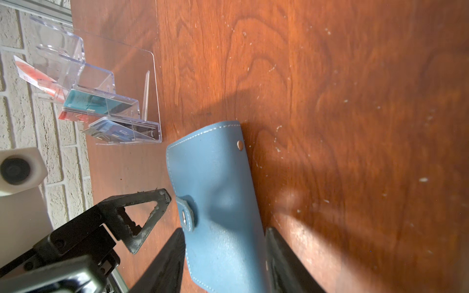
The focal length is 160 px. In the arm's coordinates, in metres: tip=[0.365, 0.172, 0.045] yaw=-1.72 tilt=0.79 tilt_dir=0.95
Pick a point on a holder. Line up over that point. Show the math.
Holder: pixel (112, 103)
Where the gripper would land: (231, 230)
Gap right in the image: about -0.142 m
Gap up in the image: about 0.078 m
Image right, in the arm's axes = (cos(yaw), sin(yaw)) = (cos(-1.72), sin(-1.72)) = (-0.149, -0.989)
Image up, in the arm's axes = (-sin(yaw), cos(yaw)) = (0.989, -0.149)
Move = gap right * image right + gap up * image up = -0.142 * (-0.149, -0.989) + 0.078 * (0.989, -0.149) = (0.098, 0.129) m
Target = tip + move = (0.365, 0.172) + (0.098, 0.129) = (0.463, 0.301) m
Length of the move = sqrt(0.098^2 + 0.129^2) = 0.162 m
Lined up before moving (within 0.02 m)? 0.162 >= 0.02, so no
